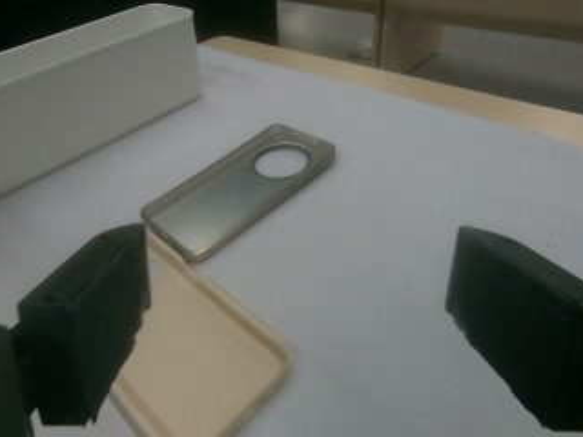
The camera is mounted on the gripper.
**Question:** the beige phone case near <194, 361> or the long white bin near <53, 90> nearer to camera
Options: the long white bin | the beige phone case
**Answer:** the beige phone case

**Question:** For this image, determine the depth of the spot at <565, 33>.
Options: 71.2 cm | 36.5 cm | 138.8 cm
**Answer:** 138.8 cm

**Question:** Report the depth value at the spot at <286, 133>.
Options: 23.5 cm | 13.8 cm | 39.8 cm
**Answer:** 39.8 cm

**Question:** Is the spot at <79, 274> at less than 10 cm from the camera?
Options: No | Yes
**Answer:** Yes

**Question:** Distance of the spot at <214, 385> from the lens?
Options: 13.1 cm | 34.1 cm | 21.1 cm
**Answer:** 21.1 cm

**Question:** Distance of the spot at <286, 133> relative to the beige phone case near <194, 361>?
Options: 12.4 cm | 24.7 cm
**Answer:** 24.7 cm

